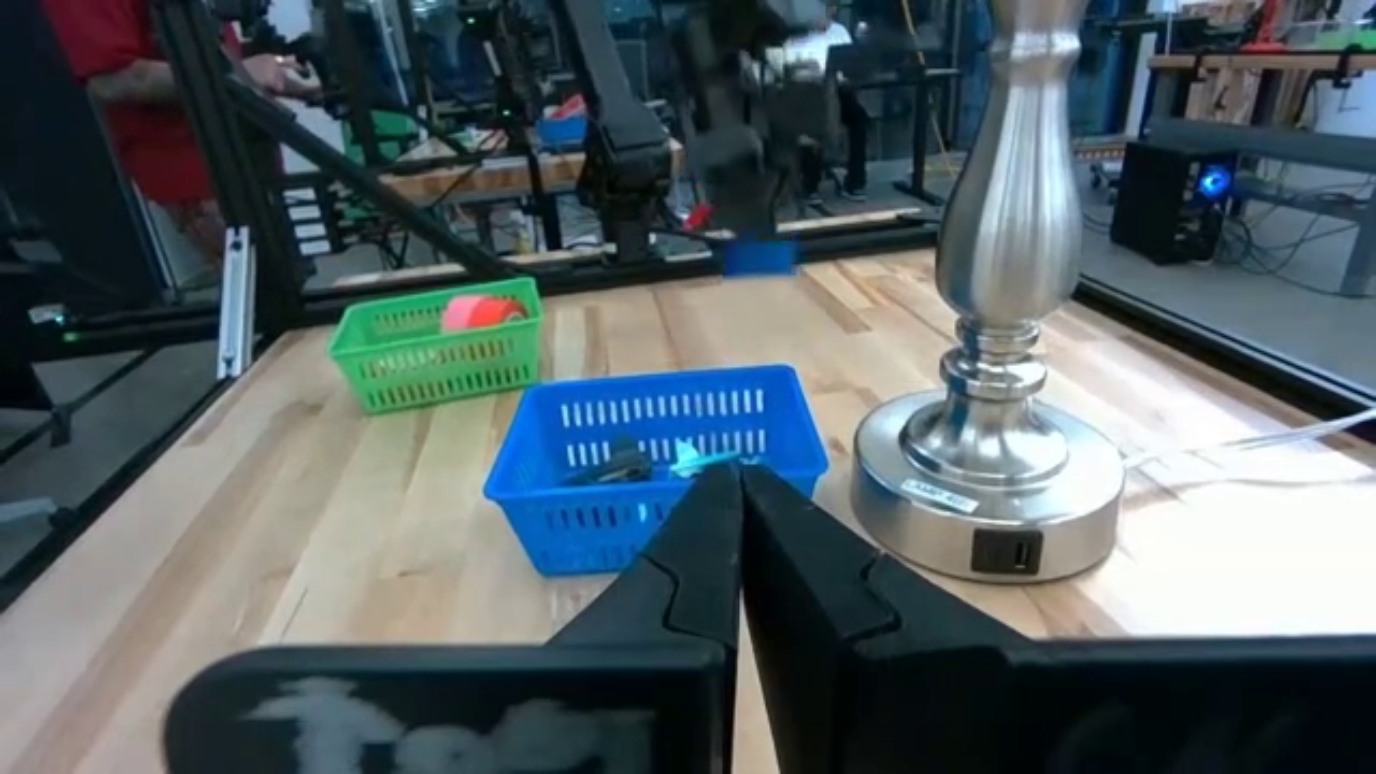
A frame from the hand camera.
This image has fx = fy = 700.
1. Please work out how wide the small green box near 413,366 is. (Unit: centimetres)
about 14.3 centimetres
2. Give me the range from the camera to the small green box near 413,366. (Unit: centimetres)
about 50.9 centimetres
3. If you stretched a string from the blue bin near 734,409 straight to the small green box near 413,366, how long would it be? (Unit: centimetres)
about 25.0 centimetres
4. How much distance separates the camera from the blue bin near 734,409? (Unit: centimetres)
about 40.7 centimetres
